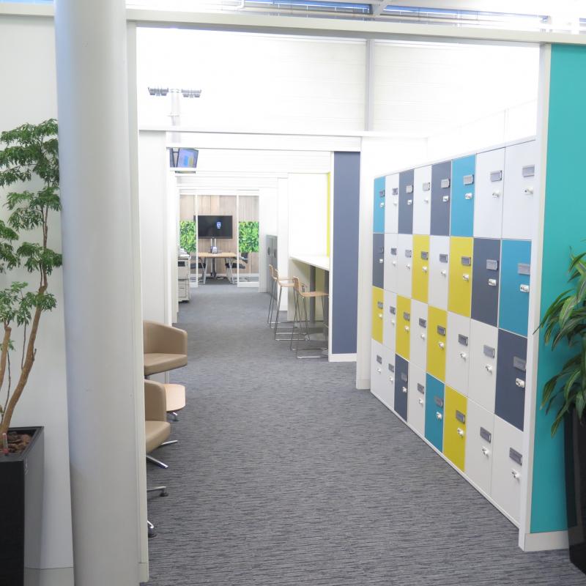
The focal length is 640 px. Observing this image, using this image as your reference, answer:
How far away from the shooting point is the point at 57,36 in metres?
2.23

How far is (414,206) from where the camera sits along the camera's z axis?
4480mm

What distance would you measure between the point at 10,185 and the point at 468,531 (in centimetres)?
259

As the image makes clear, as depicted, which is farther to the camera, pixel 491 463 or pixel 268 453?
pixel 268 453

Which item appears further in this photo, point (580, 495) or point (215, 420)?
point (215, 420)

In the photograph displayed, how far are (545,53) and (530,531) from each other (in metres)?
2.13

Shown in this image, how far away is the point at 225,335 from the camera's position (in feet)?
27.5

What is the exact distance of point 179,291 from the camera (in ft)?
38.0

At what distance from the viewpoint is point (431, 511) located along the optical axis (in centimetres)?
334

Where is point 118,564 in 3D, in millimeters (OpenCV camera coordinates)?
(-664, 1031, 2428)

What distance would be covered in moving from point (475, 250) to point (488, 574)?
5.49 feet

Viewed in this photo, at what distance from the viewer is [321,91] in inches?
367

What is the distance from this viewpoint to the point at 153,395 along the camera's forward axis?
11.6 ft

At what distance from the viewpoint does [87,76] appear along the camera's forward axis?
2.21 metres

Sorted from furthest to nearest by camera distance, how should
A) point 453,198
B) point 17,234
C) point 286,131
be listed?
point 286,131, point 453,198, point 17,234

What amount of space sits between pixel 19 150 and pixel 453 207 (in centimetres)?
250

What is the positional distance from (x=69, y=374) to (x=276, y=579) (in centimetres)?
123

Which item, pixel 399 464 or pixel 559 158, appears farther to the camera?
pixel 399 464

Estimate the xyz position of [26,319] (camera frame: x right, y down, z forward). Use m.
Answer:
(-0.99, 0.10, 2.37)

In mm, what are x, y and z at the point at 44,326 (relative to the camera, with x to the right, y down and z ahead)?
(-1009, 135, 2592)

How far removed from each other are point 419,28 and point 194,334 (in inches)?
249

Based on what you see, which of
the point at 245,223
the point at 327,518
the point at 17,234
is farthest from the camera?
the point at 245,223

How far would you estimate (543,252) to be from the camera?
282cm
